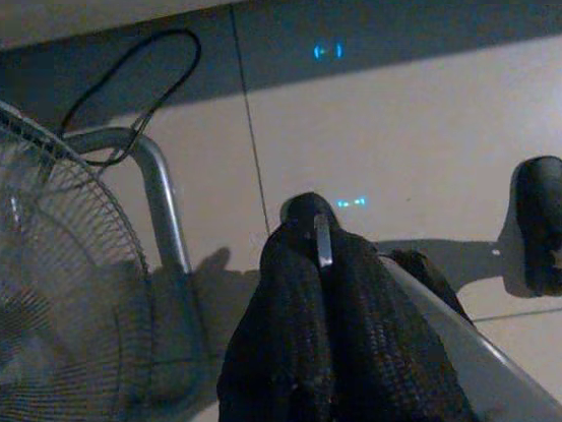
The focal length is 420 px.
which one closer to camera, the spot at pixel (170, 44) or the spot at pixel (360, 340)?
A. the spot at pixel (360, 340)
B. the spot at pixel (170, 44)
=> A
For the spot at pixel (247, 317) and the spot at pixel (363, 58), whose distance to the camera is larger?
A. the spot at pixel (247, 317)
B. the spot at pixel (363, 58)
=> B
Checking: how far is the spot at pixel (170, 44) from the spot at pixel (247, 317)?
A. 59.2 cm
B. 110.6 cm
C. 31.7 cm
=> A
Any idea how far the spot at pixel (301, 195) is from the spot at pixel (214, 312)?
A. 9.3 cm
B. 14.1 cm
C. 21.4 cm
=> C
